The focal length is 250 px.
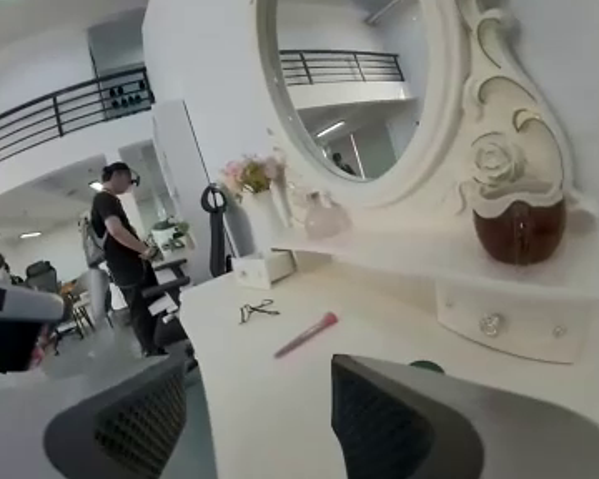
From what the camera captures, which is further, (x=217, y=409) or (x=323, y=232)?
(x=323, y=232)

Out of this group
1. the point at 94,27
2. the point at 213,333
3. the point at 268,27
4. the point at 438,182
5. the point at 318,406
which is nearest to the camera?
the point at 318,406

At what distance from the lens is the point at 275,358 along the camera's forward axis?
0.340m

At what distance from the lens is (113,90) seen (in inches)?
115.42

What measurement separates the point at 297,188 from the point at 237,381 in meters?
0.524

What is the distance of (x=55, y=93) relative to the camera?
8.038 ft

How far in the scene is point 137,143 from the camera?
3083mm

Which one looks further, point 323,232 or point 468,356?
point 323,232

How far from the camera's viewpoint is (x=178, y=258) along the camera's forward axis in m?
1.689

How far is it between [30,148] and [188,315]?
441.8cm

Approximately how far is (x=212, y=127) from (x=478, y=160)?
1297mm

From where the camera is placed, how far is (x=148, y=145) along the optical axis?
326.6cm

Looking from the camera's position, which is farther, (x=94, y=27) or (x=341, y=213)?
(x=94, y=27)

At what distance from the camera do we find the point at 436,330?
0.311 metres

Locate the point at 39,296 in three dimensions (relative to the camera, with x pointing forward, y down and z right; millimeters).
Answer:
(136, 48, -208)

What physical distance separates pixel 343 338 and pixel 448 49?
410 millimetres

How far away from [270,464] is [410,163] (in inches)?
16.95

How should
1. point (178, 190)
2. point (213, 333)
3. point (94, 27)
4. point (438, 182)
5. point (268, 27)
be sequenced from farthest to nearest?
point (94, 27)
point (178, 190)
point (268, 27)
point (213, 333)
point (438, 182)

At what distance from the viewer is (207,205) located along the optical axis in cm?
135.6

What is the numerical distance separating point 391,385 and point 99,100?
15.415 ft

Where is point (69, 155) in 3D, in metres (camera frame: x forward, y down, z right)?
(2.650, -1.274, -3.330)

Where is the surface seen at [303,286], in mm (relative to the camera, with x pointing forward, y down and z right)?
(575, 109, 11)

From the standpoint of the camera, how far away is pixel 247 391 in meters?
0.280
